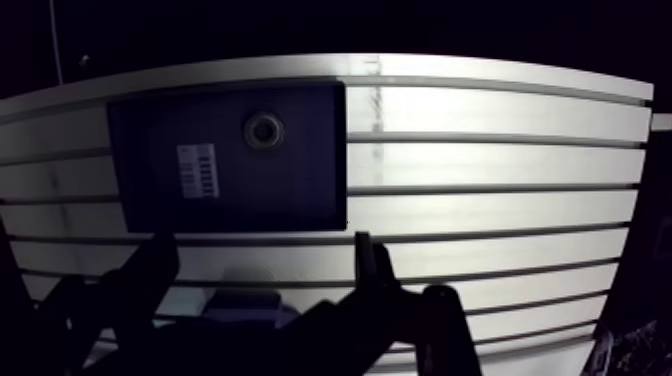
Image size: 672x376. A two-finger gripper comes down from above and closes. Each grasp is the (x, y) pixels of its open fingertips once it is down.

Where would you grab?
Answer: [[241, 109], [290, 152]]

